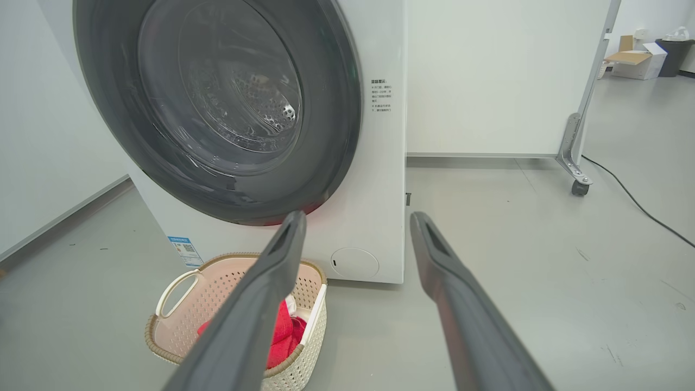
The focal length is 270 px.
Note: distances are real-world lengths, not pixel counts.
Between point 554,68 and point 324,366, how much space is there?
1.07 metres

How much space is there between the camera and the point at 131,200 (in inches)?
45.96

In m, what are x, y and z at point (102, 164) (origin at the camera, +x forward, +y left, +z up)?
(1.047, 0.996, 0.211)

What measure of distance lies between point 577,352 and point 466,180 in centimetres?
68.3

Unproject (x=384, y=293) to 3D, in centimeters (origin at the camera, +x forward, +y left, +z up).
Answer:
(62.9, -8.9, -18.3)

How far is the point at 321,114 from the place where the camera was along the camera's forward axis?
1.274 feet

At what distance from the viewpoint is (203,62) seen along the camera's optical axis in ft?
1.43

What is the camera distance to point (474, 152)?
3.326ft

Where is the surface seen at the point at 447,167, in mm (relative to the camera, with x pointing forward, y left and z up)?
(1128, -429, 210)

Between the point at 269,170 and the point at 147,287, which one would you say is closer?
the point at 269,170

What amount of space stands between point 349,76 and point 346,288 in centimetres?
47.4

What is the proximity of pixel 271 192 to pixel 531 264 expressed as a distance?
64.1 centimetres

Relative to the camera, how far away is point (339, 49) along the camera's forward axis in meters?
0.33

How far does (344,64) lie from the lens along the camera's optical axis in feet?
1.11

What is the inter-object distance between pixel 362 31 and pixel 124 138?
1.483 ft

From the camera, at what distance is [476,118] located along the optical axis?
941 millimetres

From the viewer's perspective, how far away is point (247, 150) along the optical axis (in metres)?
0.50

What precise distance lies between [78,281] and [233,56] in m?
0.83

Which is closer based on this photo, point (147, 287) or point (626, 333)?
point (626, 333)

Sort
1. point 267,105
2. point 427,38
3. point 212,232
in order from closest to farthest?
point 267,105 → point 212,232 → point 427,38

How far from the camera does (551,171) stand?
3.290ft

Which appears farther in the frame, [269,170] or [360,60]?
[269,170]

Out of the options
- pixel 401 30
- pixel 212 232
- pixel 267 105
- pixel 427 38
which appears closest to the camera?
pixel 401 30
